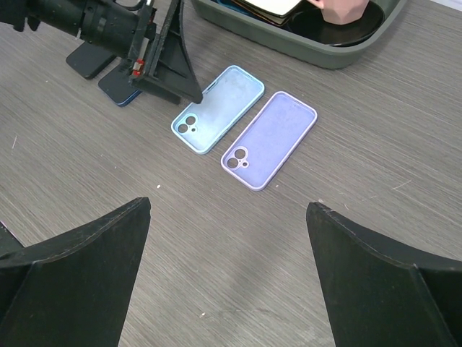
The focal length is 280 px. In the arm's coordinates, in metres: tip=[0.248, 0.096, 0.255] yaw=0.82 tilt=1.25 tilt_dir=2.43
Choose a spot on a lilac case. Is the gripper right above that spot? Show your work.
Lilac case: pixel (279, 126)
Going straight down, the gripper lands at: (251, 253)
Gap right in the image ~ 0.047 m
Gap up in the image ~ 0.179 m
Image right, in the arm's axes = (cos(yaw), sin(yaw)) = (cos(0.82), sin(0.82)) = (0.682, 0.731)
Image up, in the arm's axes = (-sin(yaw), cos(yaw)) = (-0.731, 0.682)
Move = gap right * image right + gap up * image up = 0.047 * (0.682, 0.731) + 0.179 * (-0.731, 0.682) = (-0.099, 0.156) m
Goal = tip + move = (0.248, 0.096) + (-0.099, 0.156) = (0.149, 0.252) m
Distance to move = sqrt((-0.099)**2 + 0.156**2) = 0.185 m
Lined up (within 0.02 m)? 0.185 >= 0.02, so no
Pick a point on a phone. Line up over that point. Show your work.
Phone: pixel (114, 83)
Going straight down, the gripper lands at: (251, 253)
Gap right in the image ~ -0.226 m
Gap up in the image ~ 0.277 m
Image right, in the arm's axes = (cos(yaw), sin(yaw)) = (cos(0.82), sin(0.82)) = (0.682, 0.731)
Image up, in the arm's axes = (-sin(yaw), cos(yaw)) = (-0.731, 0.682)
Move = gap right * image right + gap up * image up = -0.226 * (0.682, 0.731) + 0.277 * (-0.731, 0.682) = (-0.357, 0.024) m
Goal = tip + move = (0.248, 0.096) + (-0.357, 0.024) = (-0.109, 0.120) m
Distance to move = sqrt((-0.357)**2 + 0.024**2) = 0.358 m
Lined up already (within 0.02 m)? 0.358 >= 0.02, so no
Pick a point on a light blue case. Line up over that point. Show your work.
Light blue case: pixel (204, 122)
Going straight down, the gripper lands at: (251, 253)
Gap right in the image ~ -0.068 m
Gap up in the image ~ 0.195 m
Image right, in the arm's axes = (cos(yaw), sin(yaw)) = (cos(0.82), sin(0.82)) = (0.682, 0.731)
Image up, in the arm's axes = (-sin(yaw), cos(yaw)) = (-0.731, 0.682)
Move = gap right * image right + gap up * image up = -0.068 * (0.682, 0.731) + 0.195 * (-0.731, 0.682) = (-0.189, 0.083) m
Goal = tip + move = (0.248, 0.096) + (-0.189, 0.083) = (0.059, 0.179) m
Distance to move = sqrt((-0.189)**2 + 0.083**2) = 0.206 m
Lined up already (within 0.02 m)? 0.206 >= 0.02, so no
